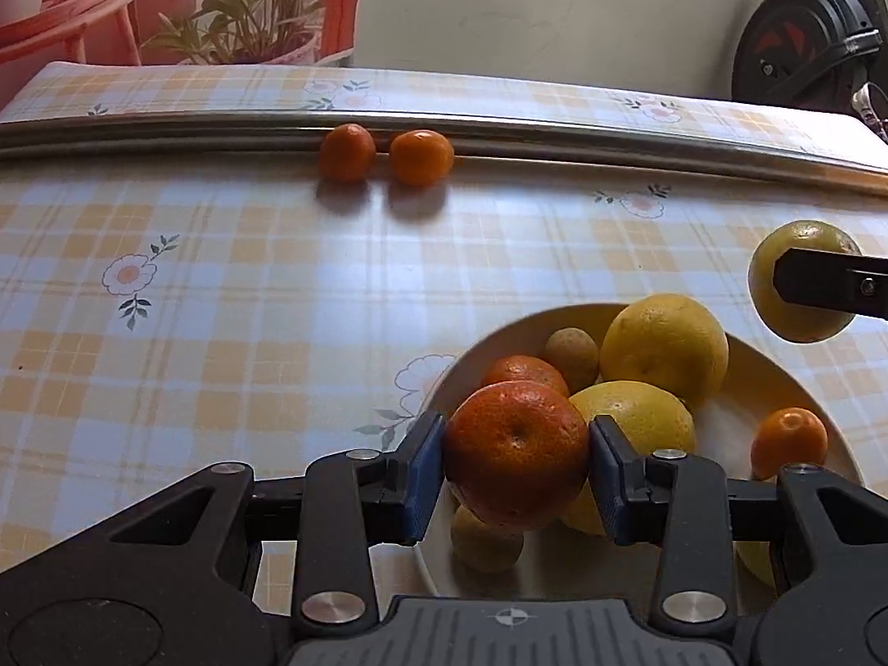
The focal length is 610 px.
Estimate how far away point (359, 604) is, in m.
0.061
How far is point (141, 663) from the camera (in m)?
0.045
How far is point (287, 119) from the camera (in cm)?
36.7
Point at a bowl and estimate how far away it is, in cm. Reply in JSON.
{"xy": [563, 565], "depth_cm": 21.3}
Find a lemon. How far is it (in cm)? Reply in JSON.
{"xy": [663, 340], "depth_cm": 24.2}
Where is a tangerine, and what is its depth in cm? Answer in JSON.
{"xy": [422, 155], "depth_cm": 36.2}
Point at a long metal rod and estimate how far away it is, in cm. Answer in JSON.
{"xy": [240, 129], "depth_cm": 36.0}
